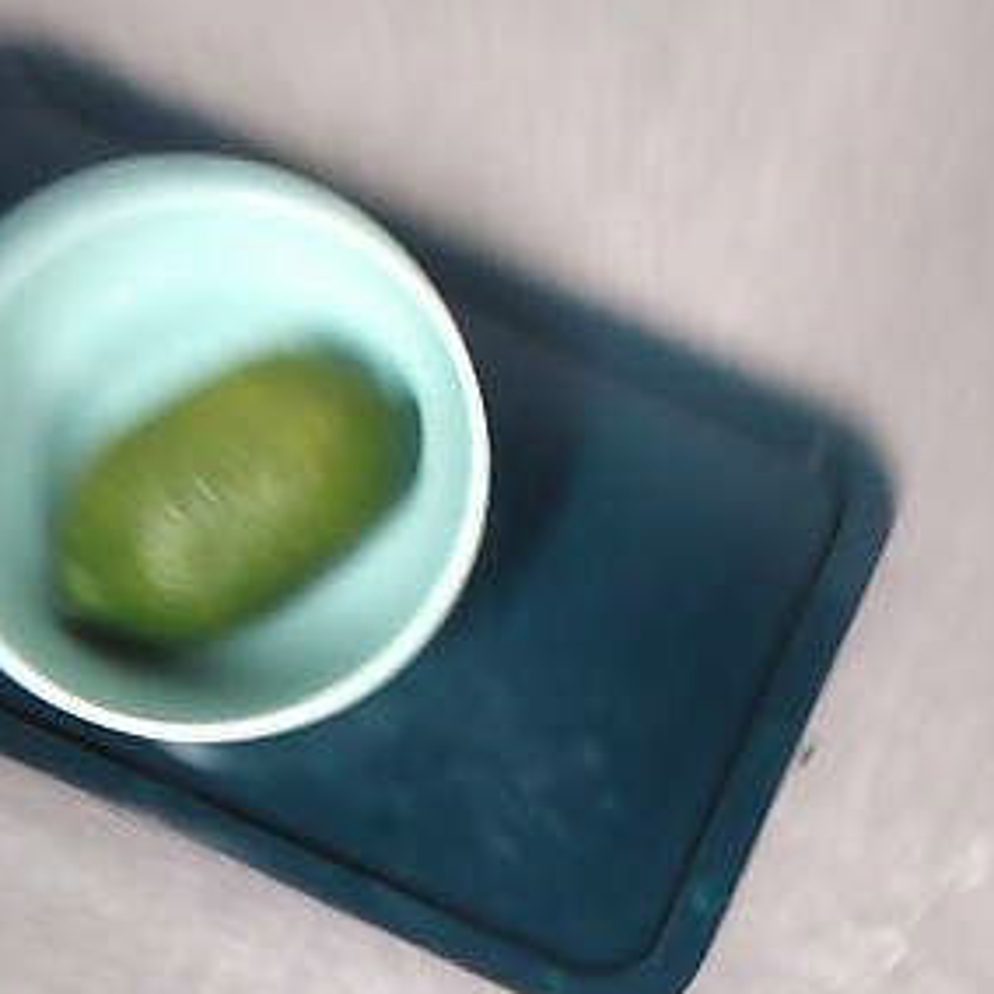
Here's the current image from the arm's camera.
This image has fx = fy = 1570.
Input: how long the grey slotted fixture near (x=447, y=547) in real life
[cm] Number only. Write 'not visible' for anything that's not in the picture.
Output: not visible
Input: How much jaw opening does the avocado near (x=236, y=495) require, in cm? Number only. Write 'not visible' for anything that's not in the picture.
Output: 4.8
